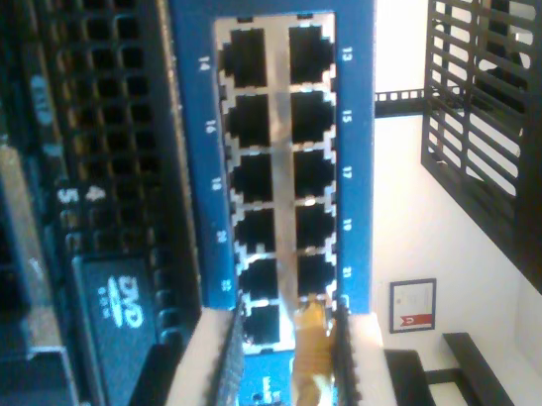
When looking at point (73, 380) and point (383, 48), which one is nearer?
point (73, 380)

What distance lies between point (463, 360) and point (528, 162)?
3.035 meters

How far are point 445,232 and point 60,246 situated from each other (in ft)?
9.936

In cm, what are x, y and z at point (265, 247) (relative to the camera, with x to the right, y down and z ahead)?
(-0.1, 1.1, 14.9)

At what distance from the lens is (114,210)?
0.129m

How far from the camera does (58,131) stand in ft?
0.391

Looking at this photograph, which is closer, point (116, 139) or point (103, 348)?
point (116, 139)

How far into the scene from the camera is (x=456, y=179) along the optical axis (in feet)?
1.621

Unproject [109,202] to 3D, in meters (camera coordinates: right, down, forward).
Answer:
(-0.034, 0.000, 0.128)

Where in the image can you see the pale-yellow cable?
(312, 356)

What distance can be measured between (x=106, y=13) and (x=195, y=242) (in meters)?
0.054

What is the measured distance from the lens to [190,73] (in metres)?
0.127

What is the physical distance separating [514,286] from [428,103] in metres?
2.947

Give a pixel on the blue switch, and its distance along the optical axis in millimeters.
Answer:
(352, 106), 136 millimeters

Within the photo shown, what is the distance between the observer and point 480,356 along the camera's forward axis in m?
3.161

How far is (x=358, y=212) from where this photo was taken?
148 mm

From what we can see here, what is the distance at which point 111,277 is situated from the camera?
5.35 inches

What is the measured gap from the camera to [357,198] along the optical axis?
146mm
